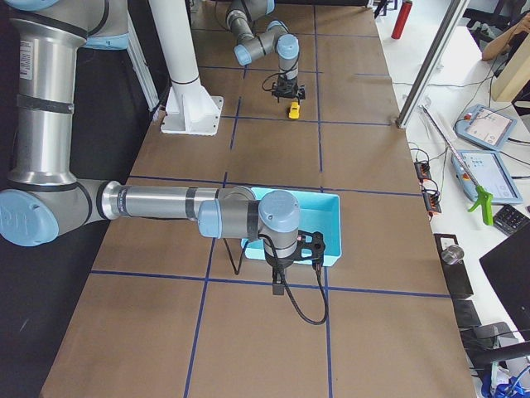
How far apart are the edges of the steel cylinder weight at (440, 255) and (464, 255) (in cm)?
9.0
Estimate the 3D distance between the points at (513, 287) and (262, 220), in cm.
82.2
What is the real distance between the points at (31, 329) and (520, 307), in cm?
143.9
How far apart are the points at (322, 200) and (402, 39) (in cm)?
162.3
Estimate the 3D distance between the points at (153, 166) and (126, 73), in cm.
44.4
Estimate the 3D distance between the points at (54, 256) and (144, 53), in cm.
83.3
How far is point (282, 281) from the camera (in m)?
0.696
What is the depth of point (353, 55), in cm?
179.5
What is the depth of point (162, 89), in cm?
138.9
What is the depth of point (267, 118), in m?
1.474
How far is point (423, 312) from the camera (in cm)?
96.4
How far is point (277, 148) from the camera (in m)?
1.368
